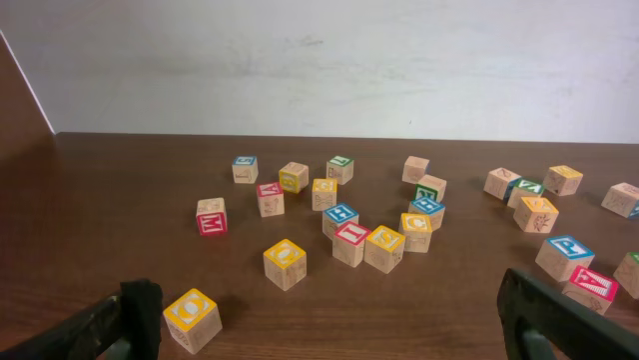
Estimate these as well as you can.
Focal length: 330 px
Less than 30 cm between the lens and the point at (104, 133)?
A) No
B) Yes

A

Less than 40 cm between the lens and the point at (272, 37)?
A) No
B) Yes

A

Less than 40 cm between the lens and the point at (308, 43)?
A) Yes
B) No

B

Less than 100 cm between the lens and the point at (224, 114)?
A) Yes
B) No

A

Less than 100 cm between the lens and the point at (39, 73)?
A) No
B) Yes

B

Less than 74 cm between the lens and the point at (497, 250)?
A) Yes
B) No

A

